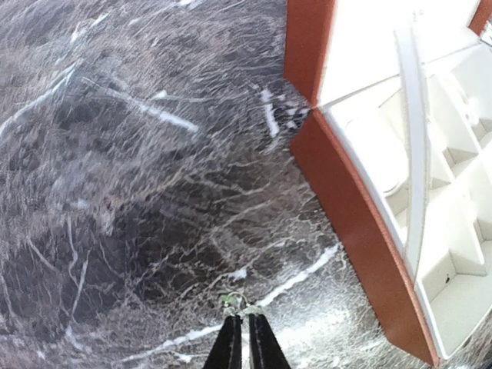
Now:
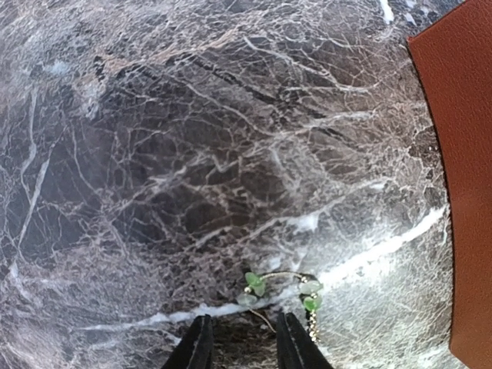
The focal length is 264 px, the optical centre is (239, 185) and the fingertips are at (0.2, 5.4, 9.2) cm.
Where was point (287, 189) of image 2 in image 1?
[223, 258]
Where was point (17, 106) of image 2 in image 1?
[57, 227]
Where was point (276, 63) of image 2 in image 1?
[205, 188]
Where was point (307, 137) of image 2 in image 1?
[229, 227]
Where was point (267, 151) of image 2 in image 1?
[209, 239]
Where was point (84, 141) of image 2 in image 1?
[108, 247]
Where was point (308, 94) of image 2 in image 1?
[226, 202]
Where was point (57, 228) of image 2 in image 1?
[98, 299]
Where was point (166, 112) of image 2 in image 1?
[151, 227]
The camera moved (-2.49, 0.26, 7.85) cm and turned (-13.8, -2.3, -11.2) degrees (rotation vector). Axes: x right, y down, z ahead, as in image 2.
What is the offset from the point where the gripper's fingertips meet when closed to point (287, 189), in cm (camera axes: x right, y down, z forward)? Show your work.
Match in image 1: (223, 258)
Lens distortion: small
Corrected for the turn = (223, 258) rotated by (13.8, 2.3, 11.2) degrees = (227, 190)
Shift in x = 227 − 287 = -60 px
Pixels from centre = 227 − 239 = -12 px
Depth = (focal length × move right − pixels from centre × move ahead) ÷ shift = (264 × (-2.49) − (-12) × 7.85) ÷ (-60) = (-657.36 − (-94.2)) ÷ (-60) = -563.16 ÷ (-60) = 9.4 cm
Right of the camera = (x − centre x) × depth ÷ focal length = (287 − 239) × 9.4 ÷ 264 = 1.7 cm
Down from the camera = (y − centre y) × depth ÷ focal length = (189 − 185) × 9.4 ÷ 264 = 0.1 cm
From the fingertips = (right, down, depth) − fingertips = (1.7, 0.1, 9.4) − (0.2, 5.4, 9.2) = (1.5, -5.3, 0.2) cm
Between the fingers? no
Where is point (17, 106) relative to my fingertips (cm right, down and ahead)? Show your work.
Match in image 1: (57, 227)
Lens distortion: too large to triangulate
Depth ≈ 8.7 cm
Right of the camera ≈ -10.2 cm
Down from the camera ≈ -3.6 cm
From the fingertips = (right, down, depth) − fingertips = (-10.2, -3.6, 8.7) − (0.2, 5.4, 9.2) = (-10.4, -9.0, -0.5) cm
Between the fingers? no
